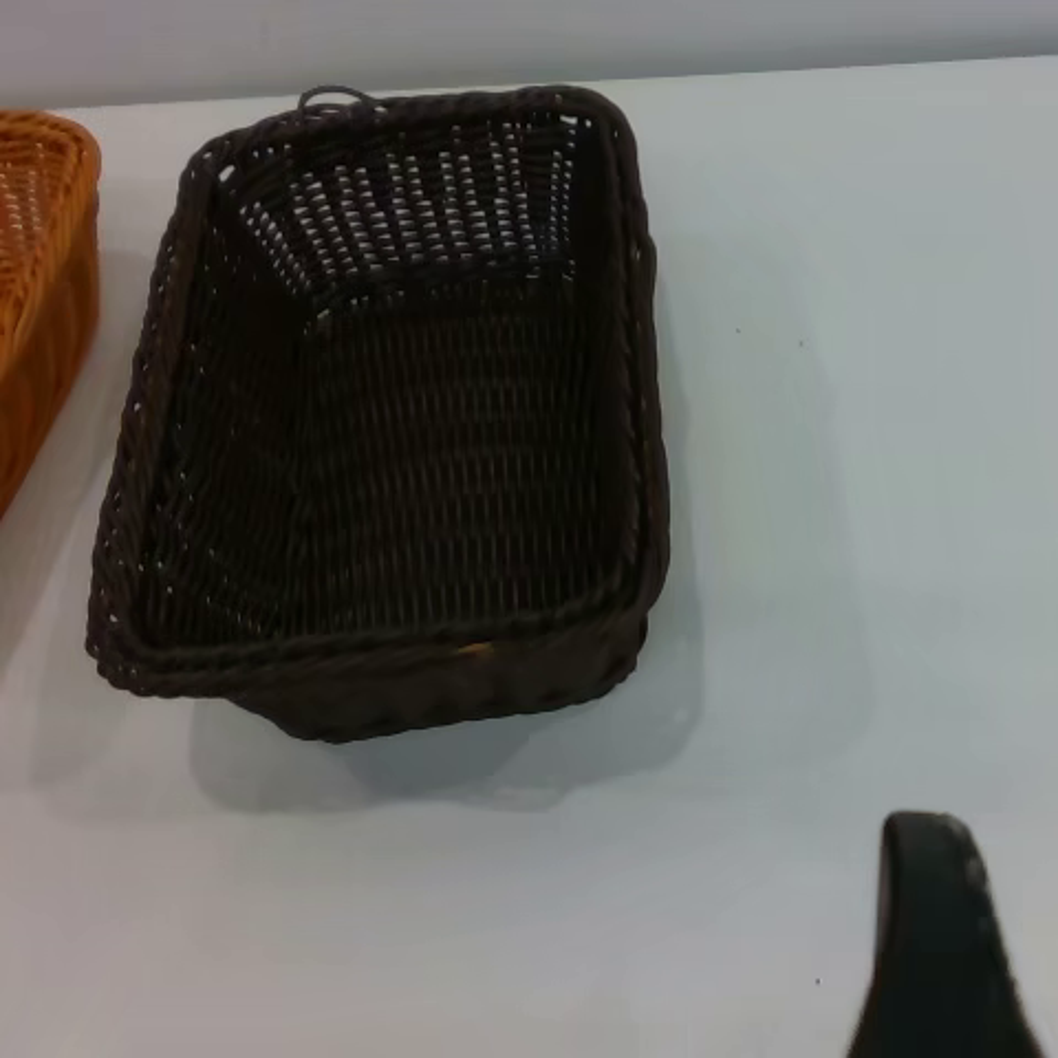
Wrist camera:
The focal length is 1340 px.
how wide the brown basket seen at (384,519) is? 20.1cm
Please tell me the depth of the brown basket seen at (384,519) as seen from the camera. 58.4cm
